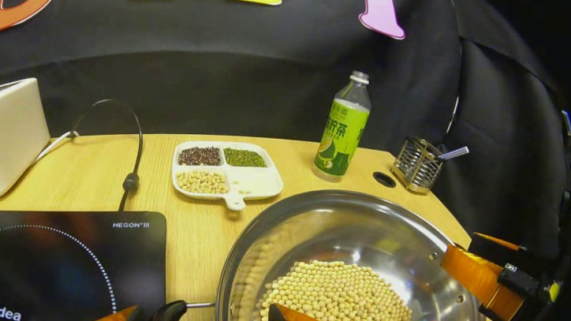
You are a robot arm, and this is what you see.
Which sits in front relative to the camera, the green bottle at (343, 130) or the black induction cooktop at (27, 272)?
(A) the green bottle
(B) the black induction cooktop
B
Which sits in front relative to the camera, the spot at (164, 218) or the steel pot at (382, 237)?
(A) the steel pot at (382, 237)
(B) the spot at (164, 218)
B
Which sits in front relative to the camera, the spot at (336, 286) or the spot at (397, 225)?
(A) the spot at (336, 286)
(B) the spot at (397, 225)
A
Which sits in front relative to the camera, the spot at (126, 167) or the spot at (232, 240)?
(A) the spot at (126, 167)
(B) the spot at (232, 240)
B
Which sits in front relative to the camera, the spot at (61, 110) or the spot at (39, 134)?
(A) the spot at (61, 110)
(B) the spot at (39, 134)
B
Report the point-to-point distance between the black induction cooktop at (27, 272) and the spot at (164, 218).
(A) 19.2cm
(B) 13.4cm
B
Based on this photo, what's the distance between the steel pot at (382, 237) and the green bottle at (343, 130)?
(A) 19.3cm
(B) 11.5cm
A
